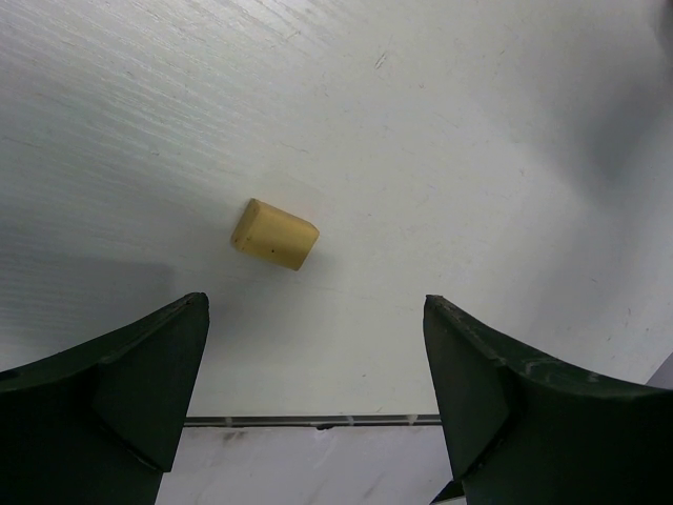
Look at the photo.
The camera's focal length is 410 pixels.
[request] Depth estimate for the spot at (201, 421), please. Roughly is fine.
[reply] The photo places the spot at (201, 421) at a depth of 9 inches.
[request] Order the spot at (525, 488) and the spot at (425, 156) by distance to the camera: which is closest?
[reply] The spot at (525, 488) and the spot at (425, 156) differ in depth, and the closer of them is the spot at (525, 488).
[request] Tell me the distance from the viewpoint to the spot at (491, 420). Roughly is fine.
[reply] The distance from the camera to the spot at (491, 420) is 3 inches.
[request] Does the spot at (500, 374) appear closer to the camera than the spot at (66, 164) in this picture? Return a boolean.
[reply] True
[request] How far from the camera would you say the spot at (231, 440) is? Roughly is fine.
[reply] In this image, the depth of the spot at (231, 440) is roughly 9 inches.
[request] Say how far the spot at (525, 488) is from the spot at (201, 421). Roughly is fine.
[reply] Measured point to point, the spot at (525, 488) and the spot at (201, 421) are 8 inches apart.
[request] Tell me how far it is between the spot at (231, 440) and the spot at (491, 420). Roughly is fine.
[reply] In the real scene, the spot at (231, 440) and the spot at (491, 420) are separated by 8 inches, point to point.
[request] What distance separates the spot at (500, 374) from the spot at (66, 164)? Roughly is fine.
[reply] A string stretched from the spot at (500, 374) to the spot at (66, 164) would measure 6 inches.
